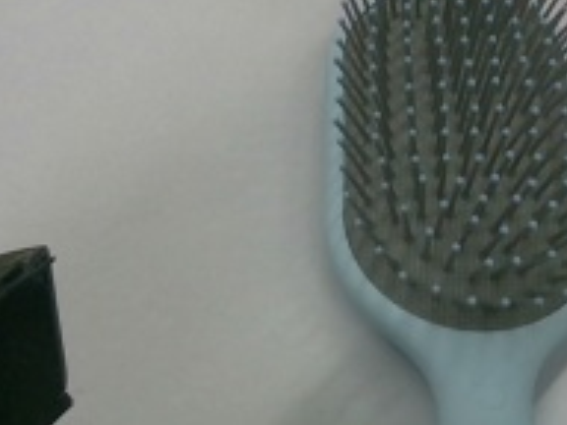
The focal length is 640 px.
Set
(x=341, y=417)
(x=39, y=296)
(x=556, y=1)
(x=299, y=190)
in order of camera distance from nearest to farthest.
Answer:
(x=39, y=296) → (x=341, y=417) → (x=299, y=190) → (x=556, y=1)

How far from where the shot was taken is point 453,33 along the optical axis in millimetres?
178

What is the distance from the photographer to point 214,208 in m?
0.182

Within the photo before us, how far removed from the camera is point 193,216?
181 mm

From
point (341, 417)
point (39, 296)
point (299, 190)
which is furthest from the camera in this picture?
point (299, 190)

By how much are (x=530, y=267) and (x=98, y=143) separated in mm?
127

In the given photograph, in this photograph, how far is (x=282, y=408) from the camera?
154 mm

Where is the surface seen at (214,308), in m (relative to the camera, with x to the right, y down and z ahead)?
(-0.018, 0.025, 0.167)

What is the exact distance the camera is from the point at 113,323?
0.548 ft

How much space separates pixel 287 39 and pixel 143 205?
2.89 inches

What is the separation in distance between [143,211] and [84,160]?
26mm

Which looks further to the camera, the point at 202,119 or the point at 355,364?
the point at 202,119

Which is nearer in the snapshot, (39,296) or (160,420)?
(39,296)

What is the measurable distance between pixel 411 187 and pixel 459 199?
12 mm

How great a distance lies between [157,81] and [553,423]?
150 millimetres

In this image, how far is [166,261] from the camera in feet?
0.572

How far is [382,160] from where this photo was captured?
0.161 meters

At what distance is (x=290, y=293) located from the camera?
168mm

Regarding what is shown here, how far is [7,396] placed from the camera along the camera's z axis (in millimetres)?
75

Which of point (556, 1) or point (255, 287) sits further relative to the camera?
point (556, 1)

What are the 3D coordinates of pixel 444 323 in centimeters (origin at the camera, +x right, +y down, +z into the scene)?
(3.7, 2.6, 14.6)

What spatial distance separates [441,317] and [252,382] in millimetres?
49

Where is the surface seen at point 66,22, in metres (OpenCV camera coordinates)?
(-0.072, -0.064, 0.219)
